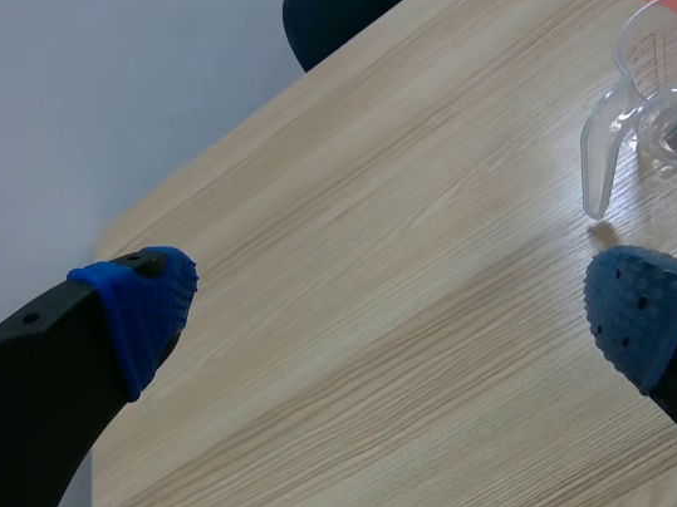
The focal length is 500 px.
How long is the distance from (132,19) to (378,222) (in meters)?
0.556

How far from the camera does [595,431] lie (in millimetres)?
287

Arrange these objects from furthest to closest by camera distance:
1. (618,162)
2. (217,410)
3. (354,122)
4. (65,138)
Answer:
(65,138) > (354,122) > (217,410) > (618,162)

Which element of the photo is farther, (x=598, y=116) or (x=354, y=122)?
(x=354, y=122)

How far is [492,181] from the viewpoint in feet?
1.345

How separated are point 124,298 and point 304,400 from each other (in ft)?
1.079

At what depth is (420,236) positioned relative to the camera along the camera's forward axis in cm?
42.0

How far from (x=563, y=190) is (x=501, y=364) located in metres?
0.145

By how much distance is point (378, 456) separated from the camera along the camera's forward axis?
347 mm

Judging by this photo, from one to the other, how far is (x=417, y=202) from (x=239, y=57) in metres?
0.611

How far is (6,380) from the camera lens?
6.8 cm

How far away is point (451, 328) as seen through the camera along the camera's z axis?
0.366 meters

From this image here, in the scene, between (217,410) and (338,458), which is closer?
(338,458)

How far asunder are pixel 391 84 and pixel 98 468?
1.613 feet

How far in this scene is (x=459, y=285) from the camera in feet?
1.245

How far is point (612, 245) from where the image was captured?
1.094 ft

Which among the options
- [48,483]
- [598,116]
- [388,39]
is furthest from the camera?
[388,39]

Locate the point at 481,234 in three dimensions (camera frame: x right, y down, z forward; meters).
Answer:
(0.114, -0.016, 0.391)

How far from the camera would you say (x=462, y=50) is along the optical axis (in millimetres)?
508

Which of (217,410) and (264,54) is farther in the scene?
(264,54)

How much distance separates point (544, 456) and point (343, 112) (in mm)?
406

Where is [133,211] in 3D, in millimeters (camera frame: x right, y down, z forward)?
(-281, -58, 684)

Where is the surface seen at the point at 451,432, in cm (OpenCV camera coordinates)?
(7.6, 12.0, 32.9)
